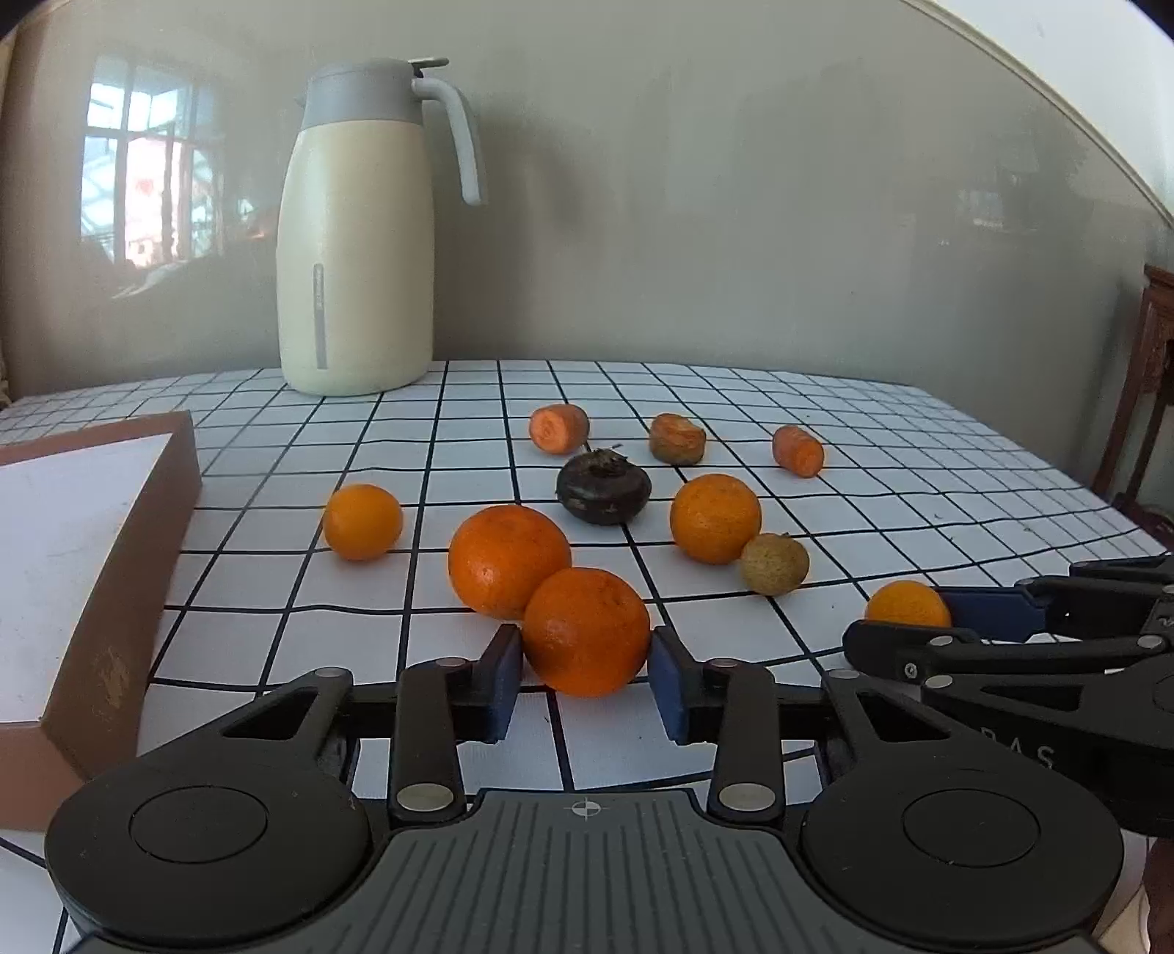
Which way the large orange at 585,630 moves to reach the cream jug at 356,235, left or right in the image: left.
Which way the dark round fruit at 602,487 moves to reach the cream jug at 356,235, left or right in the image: left.
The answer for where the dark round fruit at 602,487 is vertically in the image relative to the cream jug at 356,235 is down.
